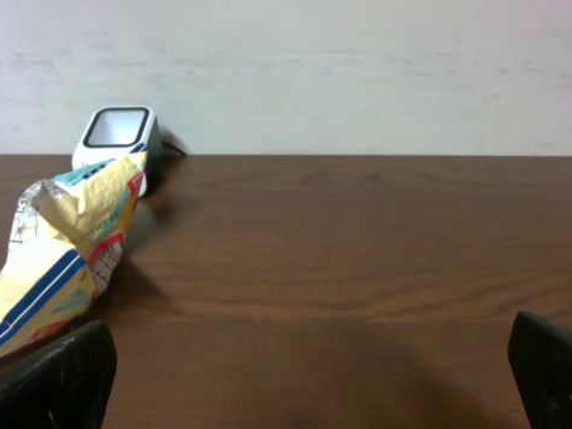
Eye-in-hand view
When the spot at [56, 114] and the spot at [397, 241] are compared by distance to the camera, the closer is the spot at [397, 241].
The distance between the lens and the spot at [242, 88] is 56.4 centimetres.
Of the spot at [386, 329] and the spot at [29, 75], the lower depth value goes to the spot at [386, 329].
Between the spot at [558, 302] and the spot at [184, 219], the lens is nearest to the spot at [558, 302].
